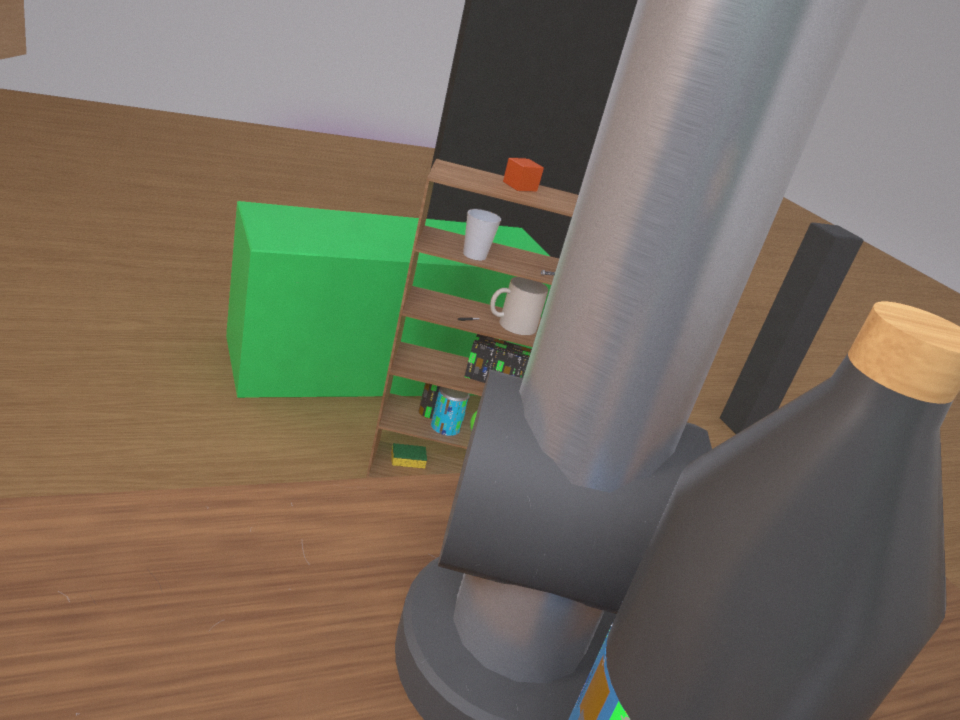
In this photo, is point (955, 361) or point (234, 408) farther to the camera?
point (234, 408)

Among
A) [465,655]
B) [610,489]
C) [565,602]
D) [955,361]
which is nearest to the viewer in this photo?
[955,361]

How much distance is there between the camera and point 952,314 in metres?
4.283

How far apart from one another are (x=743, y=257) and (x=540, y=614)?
204 mm

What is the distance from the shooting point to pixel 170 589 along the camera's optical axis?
1.490 feet

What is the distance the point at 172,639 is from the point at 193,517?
0.099 metres

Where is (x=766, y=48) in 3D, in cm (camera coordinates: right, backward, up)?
(10.0, -26.3, 10.8)

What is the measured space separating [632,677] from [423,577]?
0.219 metres

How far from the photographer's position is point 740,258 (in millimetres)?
305

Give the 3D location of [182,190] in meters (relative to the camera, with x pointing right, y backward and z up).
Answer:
(-1.260, -3.208, 0.718)

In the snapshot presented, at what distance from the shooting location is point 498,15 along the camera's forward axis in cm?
282.4

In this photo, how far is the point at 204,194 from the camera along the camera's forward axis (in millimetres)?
3227

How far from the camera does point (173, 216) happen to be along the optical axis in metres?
2.957

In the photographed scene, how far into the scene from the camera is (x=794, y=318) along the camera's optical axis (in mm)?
2281

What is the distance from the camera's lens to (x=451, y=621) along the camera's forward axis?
43.8 cm

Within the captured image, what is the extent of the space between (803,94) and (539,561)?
226 mm

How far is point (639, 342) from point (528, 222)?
3097 millimetres

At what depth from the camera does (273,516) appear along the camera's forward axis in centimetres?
52.6

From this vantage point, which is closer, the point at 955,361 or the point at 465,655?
the point at 955,361

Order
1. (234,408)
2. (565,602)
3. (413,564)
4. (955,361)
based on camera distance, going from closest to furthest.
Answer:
(955,361) < (565,602) < (413,564) < (234,408)

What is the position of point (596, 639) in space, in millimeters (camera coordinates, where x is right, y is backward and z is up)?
(69, -452, -167)

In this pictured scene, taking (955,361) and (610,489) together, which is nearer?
(955,361)

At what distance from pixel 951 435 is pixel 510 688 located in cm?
305.4
